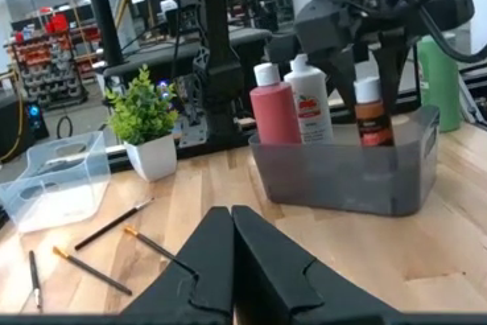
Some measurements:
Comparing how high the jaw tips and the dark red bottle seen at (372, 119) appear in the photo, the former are lower.
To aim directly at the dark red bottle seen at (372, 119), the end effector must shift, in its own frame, down.
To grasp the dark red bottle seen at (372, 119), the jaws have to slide right.
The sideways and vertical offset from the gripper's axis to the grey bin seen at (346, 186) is 0.154 m right and 0.138 m down.
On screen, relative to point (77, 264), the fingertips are higher.
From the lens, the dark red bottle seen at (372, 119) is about 0.435 m away.
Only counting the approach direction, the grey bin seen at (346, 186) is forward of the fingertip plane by 0.317 m.
